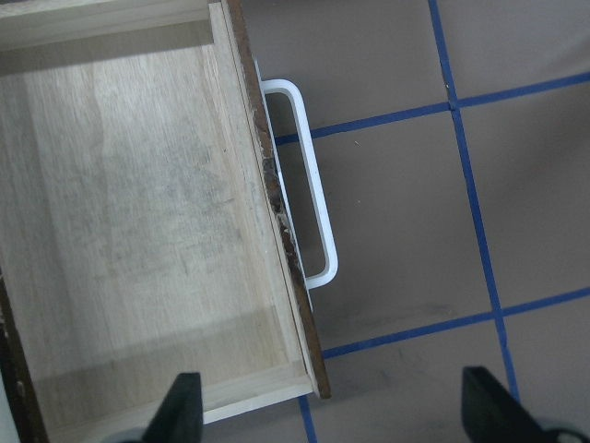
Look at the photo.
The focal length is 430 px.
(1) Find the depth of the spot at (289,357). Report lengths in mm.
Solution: I'd say 353 millimetres.
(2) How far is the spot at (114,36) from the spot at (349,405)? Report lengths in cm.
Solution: It comes to 43.7 centimetres.
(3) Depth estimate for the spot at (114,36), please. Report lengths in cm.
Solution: Maybe 34.5 centimetres.
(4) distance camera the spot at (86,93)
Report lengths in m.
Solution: Roughly 0.345 metres from the viewpoint.
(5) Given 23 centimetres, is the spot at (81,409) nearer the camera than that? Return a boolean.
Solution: False
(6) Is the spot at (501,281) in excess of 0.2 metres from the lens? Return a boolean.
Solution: True
